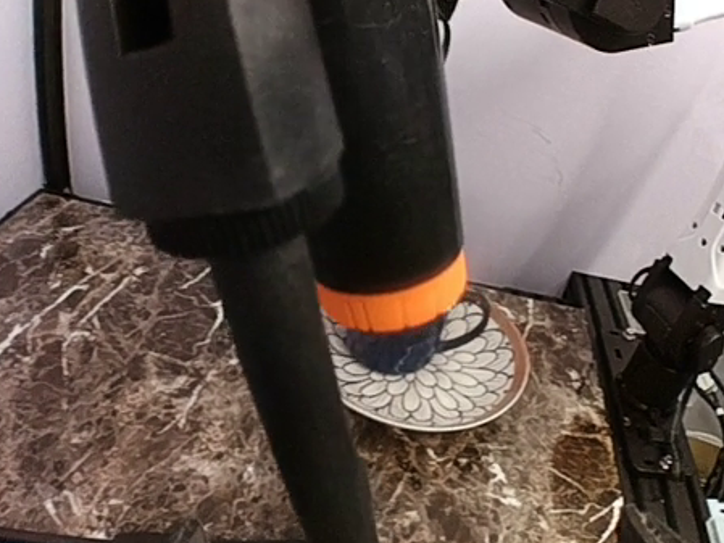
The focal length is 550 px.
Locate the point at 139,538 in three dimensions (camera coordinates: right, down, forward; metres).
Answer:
(-0.130, 0.153, 0.276)

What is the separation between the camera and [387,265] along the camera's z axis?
98mm

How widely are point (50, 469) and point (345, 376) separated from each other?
0.25 meters

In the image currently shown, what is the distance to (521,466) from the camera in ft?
1.36

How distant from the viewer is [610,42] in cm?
21.1

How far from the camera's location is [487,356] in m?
0.50

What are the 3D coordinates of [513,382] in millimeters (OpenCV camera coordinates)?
(128, 95, 453)

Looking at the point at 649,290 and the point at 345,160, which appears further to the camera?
the point at 649,290

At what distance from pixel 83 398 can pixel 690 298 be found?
1.644 ft

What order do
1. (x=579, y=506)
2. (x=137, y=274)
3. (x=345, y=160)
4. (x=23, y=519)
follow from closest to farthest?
(x=345, y=160)
(x=23, y=519)
(x=579, y=506)
(x=137, y=274)

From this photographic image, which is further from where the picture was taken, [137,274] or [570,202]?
[570,202]

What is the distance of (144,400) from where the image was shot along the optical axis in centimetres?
42.0

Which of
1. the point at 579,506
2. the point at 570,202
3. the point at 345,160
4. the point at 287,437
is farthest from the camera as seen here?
the point at 570,202

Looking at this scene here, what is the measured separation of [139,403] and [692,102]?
63.7 centimetres

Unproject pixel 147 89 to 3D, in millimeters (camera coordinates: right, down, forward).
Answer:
(-18, -15, 41)

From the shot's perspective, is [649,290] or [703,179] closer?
[649,290]

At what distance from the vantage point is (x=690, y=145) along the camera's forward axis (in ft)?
1.82

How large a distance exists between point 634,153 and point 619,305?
184 mm

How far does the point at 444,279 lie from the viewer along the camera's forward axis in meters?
0.10

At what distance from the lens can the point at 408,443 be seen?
1.396 ft

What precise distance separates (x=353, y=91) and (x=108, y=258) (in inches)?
21.85

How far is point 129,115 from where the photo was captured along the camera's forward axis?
0.04 metres

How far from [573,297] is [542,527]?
0.35 m
